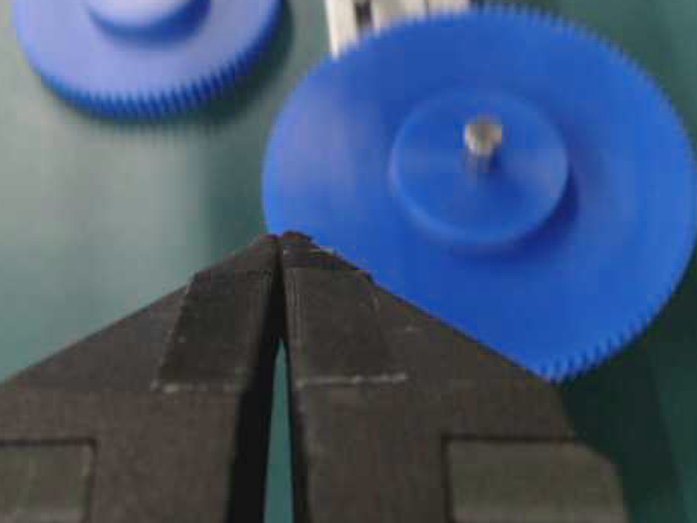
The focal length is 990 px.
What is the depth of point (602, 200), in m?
0.338
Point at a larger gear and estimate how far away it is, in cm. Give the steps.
Location: (547, 247)
Edge pixels: (315, 71), (684, 268)
Size in pixels = sqrt((684 - 315)**2 + (268 - 71)**2) = 418 px
Actual size ~ 14.7 cm
Depth = focal length * actual size / size in pixels = 990 * 14.7 / 418 = 34.8 cm
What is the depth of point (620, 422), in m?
0.356
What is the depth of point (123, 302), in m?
0.394
